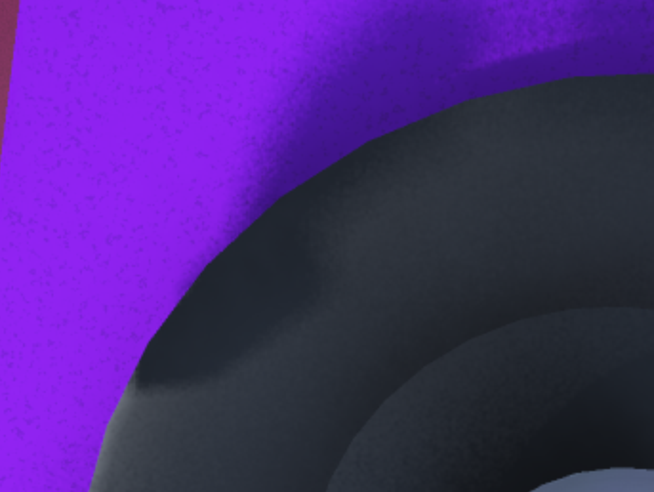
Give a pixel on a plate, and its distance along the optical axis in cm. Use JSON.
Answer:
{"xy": [515, 370], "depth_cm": 16.1}

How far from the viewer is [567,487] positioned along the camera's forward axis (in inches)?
5.43

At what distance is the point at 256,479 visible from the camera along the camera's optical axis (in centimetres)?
15.9

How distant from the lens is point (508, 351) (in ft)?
0.524

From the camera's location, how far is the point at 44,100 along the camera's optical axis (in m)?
0.154

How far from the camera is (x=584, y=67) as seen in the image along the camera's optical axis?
153mm

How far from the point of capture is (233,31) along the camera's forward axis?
15.1cm

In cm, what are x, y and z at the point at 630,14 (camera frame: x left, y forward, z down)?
(-5.3, 15.1, -4.0)

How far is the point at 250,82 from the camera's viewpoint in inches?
6.03

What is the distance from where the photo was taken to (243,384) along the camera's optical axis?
15.3 centimetres

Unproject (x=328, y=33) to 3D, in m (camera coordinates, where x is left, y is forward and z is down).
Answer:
(0.000, 0.151, -0.037)
